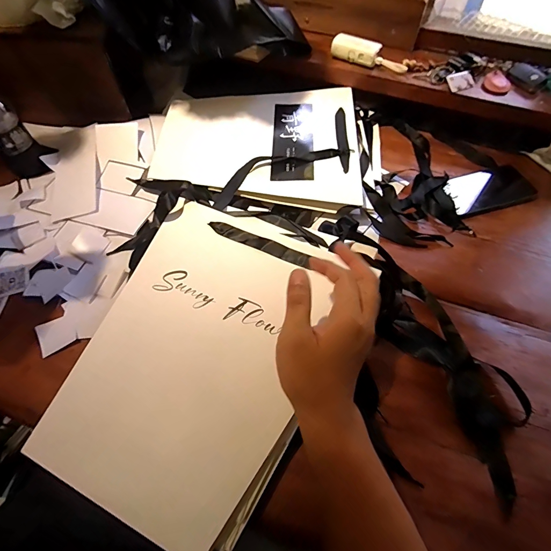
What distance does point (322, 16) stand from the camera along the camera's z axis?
0.685 metres

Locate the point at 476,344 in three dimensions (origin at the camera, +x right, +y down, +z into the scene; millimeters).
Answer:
(259, 89, 443)

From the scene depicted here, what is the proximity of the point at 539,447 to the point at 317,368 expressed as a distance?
0.298 meters

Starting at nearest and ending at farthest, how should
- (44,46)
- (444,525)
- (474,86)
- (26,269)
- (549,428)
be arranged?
(444,525), (549,428), (26,269), (44,46), (474,86)

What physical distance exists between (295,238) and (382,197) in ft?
0.634

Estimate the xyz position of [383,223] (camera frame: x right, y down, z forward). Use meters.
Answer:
(0.171, -0.083, 0.543)

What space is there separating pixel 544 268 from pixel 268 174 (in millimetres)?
439

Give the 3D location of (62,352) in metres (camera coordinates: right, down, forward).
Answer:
(-0.268, 0.097, 0.431)

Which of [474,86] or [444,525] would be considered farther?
[474,86]

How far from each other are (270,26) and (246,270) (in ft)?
1.612

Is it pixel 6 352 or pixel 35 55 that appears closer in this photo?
pixel 6 352

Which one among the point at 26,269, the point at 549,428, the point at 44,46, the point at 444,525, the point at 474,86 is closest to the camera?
the point at 444,525

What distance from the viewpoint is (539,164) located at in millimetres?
634

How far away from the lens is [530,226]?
21.57 inches

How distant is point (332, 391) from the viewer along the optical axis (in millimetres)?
290

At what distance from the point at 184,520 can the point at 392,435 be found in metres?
0.233

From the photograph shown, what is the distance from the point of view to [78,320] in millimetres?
447

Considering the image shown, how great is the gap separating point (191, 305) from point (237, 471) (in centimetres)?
18.5

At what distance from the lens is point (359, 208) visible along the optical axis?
1.717 ft

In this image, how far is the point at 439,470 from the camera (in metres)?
0.368

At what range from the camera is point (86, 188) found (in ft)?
1.828

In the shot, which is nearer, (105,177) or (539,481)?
(539,481)

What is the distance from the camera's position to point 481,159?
642 millimetres
